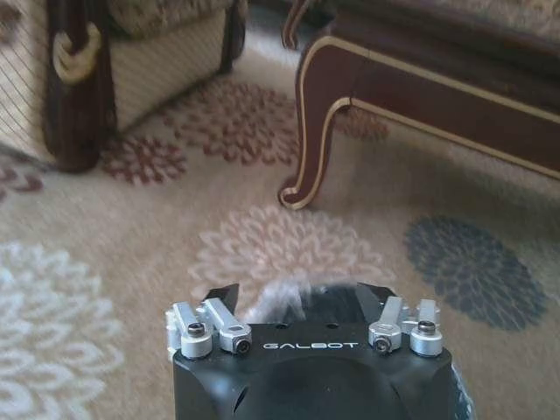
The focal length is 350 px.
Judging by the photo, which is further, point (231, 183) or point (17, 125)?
point (231, 183)

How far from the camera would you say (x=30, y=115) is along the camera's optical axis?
2.103 ft

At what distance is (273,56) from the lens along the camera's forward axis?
1725 millimetres

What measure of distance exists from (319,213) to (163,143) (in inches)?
18.74

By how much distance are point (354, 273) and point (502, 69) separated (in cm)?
46.9

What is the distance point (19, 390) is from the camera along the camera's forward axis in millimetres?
467

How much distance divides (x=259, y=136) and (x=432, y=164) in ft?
2.121

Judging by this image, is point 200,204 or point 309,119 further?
point 200,204

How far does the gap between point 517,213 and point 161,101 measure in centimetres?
119.8

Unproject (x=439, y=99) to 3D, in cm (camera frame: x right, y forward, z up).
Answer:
(28.9, 62.5, 21.1)

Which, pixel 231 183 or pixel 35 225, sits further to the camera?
pixel 231 183

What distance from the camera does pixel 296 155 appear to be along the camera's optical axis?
1081 mm

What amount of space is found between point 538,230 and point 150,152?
3.949ft

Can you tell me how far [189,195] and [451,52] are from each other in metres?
0.613

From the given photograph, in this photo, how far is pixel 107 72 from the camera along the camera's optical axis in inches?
29.16

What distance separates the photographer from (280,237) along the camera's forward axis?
2.624 feet

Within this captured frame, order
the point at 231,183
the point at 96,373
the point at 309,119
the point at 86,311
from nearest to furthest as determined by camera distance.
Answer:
1. the point at 96,373
2. the point at 86,311
3. the point at 309,119
4. the point at 231,183

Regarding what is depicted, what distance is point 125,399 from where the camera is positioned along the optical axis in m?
0.487

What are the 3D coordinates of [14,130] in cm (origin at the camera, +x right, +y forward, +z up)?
(-51.6, 66.2, 16.2)

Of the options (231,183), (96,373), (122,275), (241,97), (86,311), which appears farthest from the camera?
(241,97)

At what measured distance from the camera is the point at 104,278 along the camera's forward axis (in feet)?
2.029

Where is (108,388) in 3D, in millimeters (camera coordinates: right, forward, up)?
(-249, 493, -251)

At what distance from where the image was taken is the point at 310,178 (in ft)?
2.677
